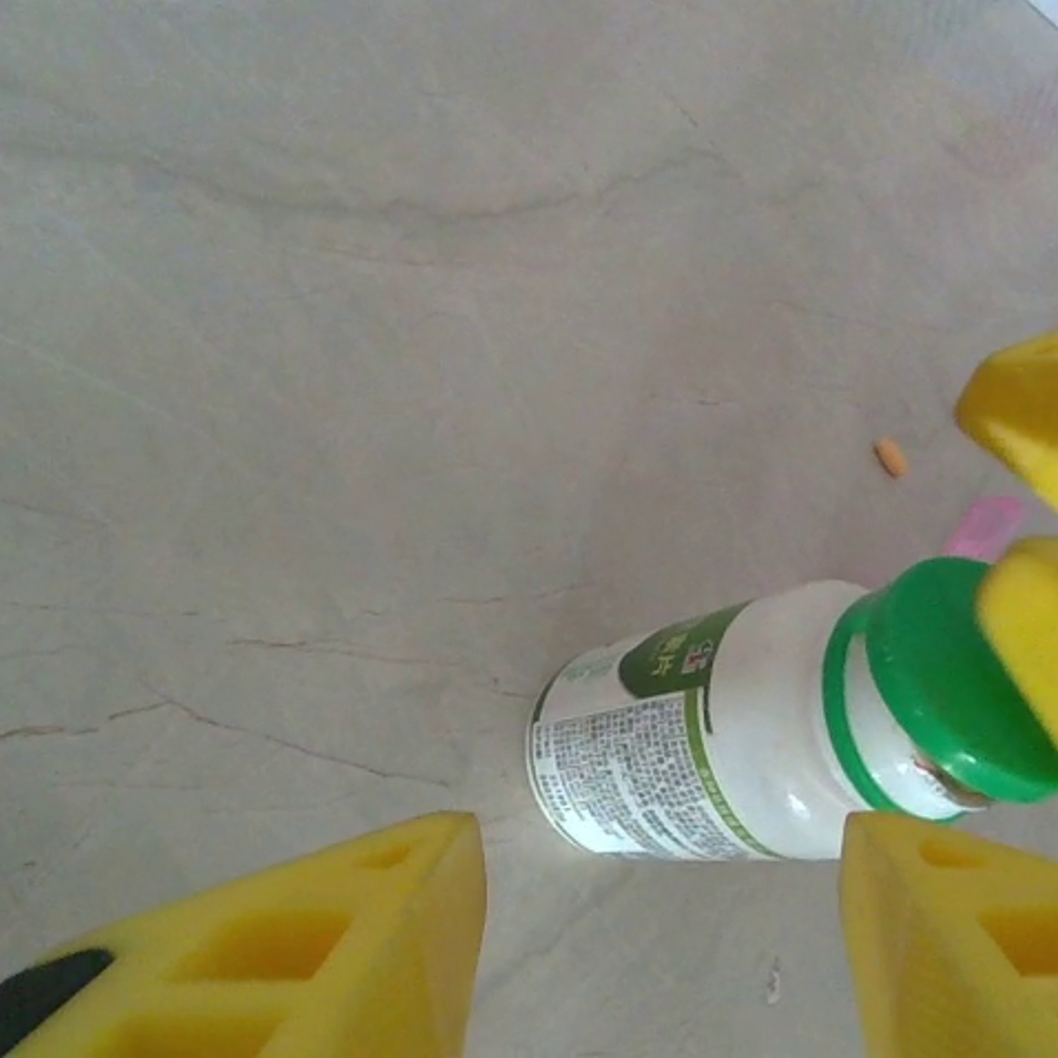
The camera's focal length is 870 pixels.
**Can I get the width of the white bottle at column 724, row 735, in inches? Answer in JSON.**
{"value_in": 1.7}

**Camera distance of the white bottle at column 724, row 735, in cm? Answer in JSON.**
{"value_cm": 14.6}

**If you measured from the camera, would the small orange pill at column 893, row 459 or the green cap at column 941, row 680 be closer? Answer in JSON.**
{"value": "green cap"}

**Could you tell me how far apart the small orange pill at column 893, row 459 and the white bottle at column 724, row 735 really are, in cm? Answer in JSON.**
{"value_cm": 20.4}

